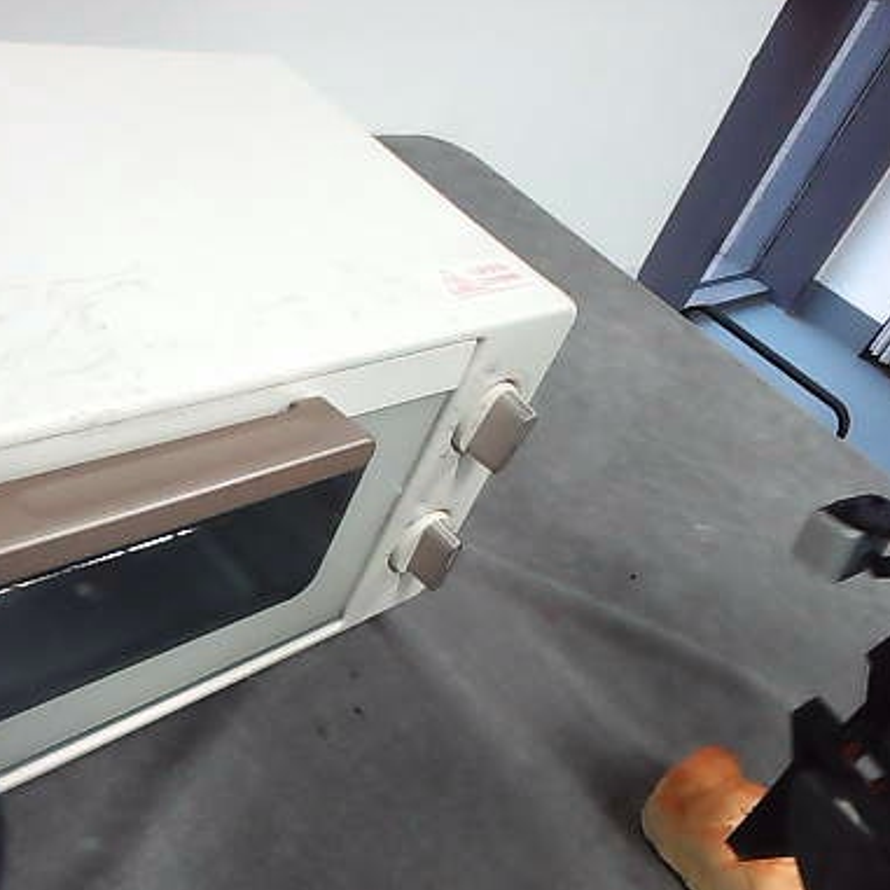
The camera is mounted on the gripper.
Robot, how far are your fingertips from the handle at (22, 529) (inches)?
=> Looks like 6.5 in.
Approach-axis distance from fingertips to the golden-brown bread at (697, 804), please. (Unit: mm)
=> Estimated 330 mm.
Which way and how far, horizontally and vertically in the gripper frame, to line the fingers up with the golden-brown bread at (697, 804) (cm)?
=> Shift 14.1 cm right and 21.9 cm down.
